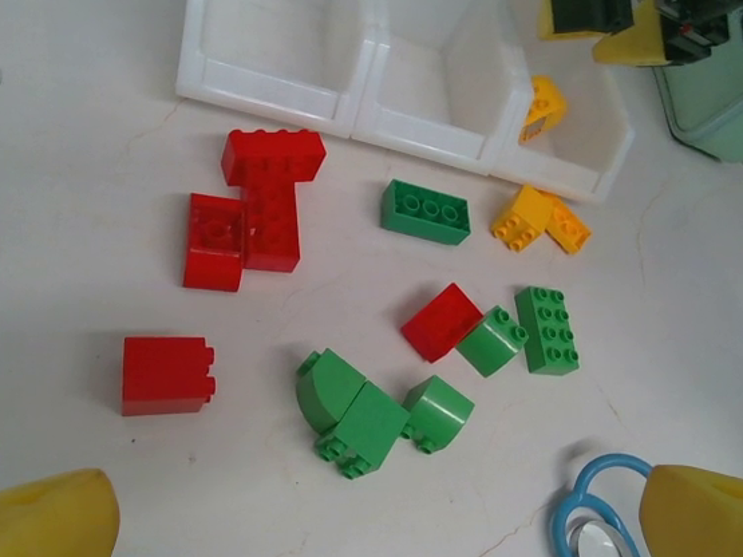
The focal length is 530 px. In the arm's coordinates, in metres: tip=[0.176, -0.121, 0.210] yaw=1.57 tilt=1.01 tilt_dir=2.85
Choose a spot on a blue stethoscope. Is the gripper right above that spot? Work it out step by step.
Blue stethoscope: pixel (562, 537)
Where the gripper would land: (208, 552)
Offset right in the image ~ 0.214 m
Offset up in the image ~ 0.011 m
Image right, in the arm's axes = (cos(yaw), sin(yaw)) = (cos(1.57), sin(1.57)) = (0.001, 1.000)
Image up, in the arm's axes = (-sin(yaw), cos(yaw)) = (-1.000, 0.001)
Move = offset right * image right + offset up * image up = 0.214 * (0.001, 1.000) + 0.011 * (-1.000, 0.001) = (-0.011, 0.214) m
Goal = tip + move = (0.176, -0.121) + (-0.011, 0.214) = (0.165, 0.093) m
Distance to move = sqrt((-0.011)**2 + 0.214**2) = 0.214 m
Lined up (within 0.02 m)? 0.214 >= 0.02, so no
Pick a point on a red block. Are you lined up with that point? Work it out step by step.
Red block: pixel (168, 380)
Where the gripper would land: (208, 552)
Offset right in the image ~ -0.033 m
Offset up in the image ~ 0.073 m
Image right, in the arm's axes = (cos(yaw), sin(yaw)) = (cos(1.57), sin(1.57)) = (0.001, 1.000)
Image up, in the arm's axes = (-sin(yaw), cos(yaw)) = (-1.000, 0.001)
Move = offset right * image right + offset up * image up = -0.033 * (0.001, 1.000) + 0.073 * (-1.000, 0.001) = (-0.073, -0.033) m
Goal = tip + move = (0.176, -0.121) + (-0.073, -0.033) = (0.103, -0.154) m
Distance to move = sqrt((-0.073)**2 + (-0.033)**2) = 0.080 m
Lined up (within 0.02 m)? 0.080 >= 0.02, so no
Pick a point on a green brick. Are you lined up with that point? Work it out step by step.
Green brick: pixel (417, 212)
Where the gripper would land: (208, 552)
Offset right in the image ~ 0.116 m
Offset up in the image ~ 0.227 m
Image right, in the arm's axes = (cos(yaw), sin(yaw)) = (cos(1.57), sin(1.57)) = (0.001, 1.000)
Image up, in the arm's axes = (-sin(yaw), cos(yaw)) = (-1.000, 0.001)
Move = offset right * image right + offset up * image up = 0.116 * (0.001, 1.000) + 0.227 * (-1.000, 0.001) = (-0.227, 0.116) m
Goal = tip + move = (0.176, -0.121) + (-0.227, 0.116) = (-0.051, -0.005) m
Distance to move = sqrt((-0.227)**2 + 0.116**2) = 0.255 m
Lined up (within 0.02 m)? 0.255 >= 0.02, so no
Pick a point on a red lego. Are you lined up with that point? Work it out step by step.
Red lego: pixel (214, 236)
Where the gripper would land: (208, 552)
Offset right in the image ~ -0.022 m
Offset up in the image ~ 0.166 m
Image right, in the arm's axes = (cos(yaw), sin(yaw)) = (cos(1.57), sin(1.57)) = (0.001, 1.000)
Image up, in the arm's axes = (-sin(yaw), cos(yaw)) = (-1.000, 0.001)
Move = offset right * image right + offset up * image up = -0.022 * (0.001, 1.000) + 0.166 * (-1.000, 0.001) = (-0.166, -0.022) m
Goal = tip + move = (0.176, -0.121) + (-0.166, -0.022) = (0.010, -0.143) m
Distance to move = sqrt((-0.166)**2 + (-0.022)**2) = 0.167 m
Lined up (within 0.02 m)? 0.167 >= 0.02, so no
